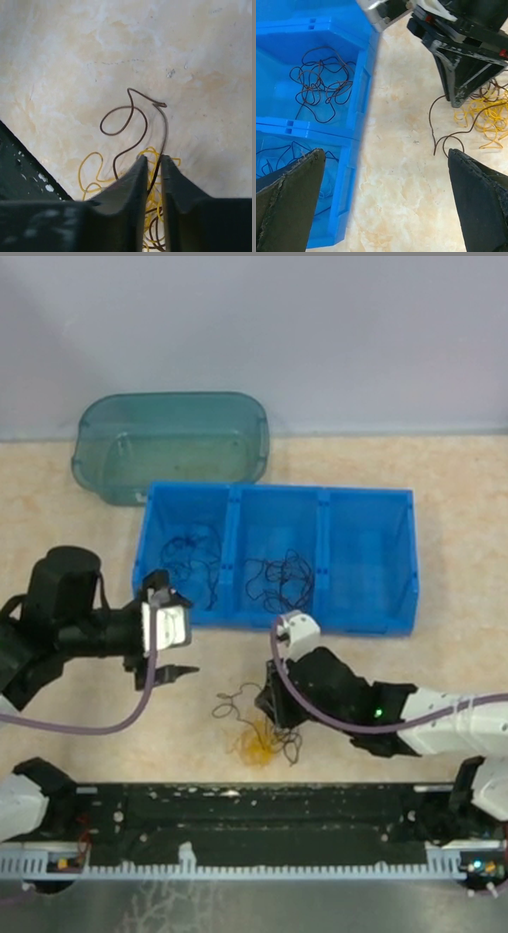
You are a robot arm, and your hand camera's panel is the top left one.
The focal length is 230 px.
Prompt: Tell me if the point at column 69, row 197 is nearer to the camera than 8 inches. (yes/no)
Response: No.

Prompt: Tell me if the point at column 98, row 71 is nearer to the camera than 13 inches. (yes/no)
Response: Yes.

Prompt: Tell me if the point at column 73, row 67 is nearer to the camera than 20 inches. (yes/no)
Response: Yes.

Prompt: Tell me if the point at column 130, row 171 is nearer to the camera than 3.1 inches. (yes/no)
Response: No.

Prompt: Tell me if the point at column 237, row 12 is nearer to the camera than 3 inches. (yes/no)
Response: No.

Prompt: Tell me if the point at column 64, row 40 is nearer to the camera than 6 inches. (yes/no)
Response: No.

